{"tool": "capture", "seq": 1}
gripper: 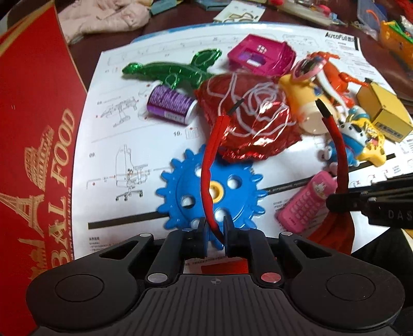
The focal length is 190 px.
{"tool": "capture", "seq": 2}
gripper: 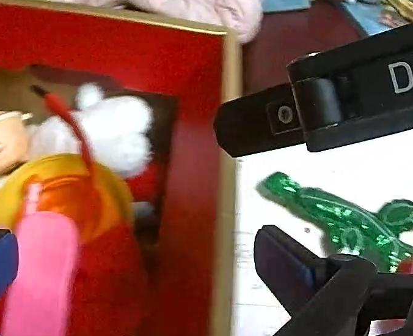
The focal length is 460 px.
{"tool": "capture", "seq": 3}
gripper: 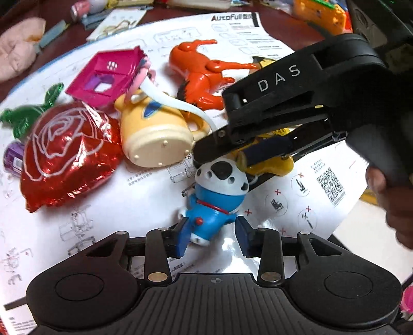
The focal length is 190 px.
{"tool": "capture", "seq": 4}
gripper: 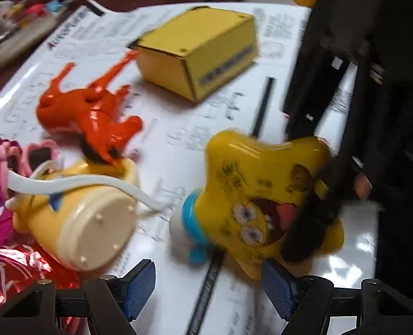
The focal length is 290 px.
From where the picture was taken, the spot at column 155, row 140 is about 27.1 cm away.
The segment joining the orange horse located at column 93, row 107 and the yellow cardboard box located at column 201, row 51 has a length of 11.2 cm.
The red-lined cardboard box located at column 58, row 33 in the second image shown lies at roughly 34.0 cm from the camera.
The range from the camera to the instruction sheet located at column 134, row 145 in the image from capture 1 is 24.6 cm.
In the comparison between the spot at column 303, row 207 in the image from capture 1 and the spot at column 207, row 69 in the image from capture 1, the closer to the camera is the spot at column 303, row 207 in the image from capture 1.
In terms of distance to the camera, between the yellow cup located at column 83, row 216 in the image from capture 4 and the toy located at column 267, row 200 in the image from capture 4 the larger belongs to the yellow cup.
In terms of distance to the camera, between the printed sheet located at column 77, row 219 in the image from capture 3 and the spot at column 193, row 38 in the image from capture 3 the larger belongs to the spot at column 193, row 38 in the image from capture 3.
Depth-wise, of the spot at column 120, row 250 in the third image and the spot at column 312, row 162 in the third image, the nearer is the spot at column 120, row 250 in the third image.
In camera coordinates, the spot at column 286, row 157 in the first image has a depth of 24.3 cm.
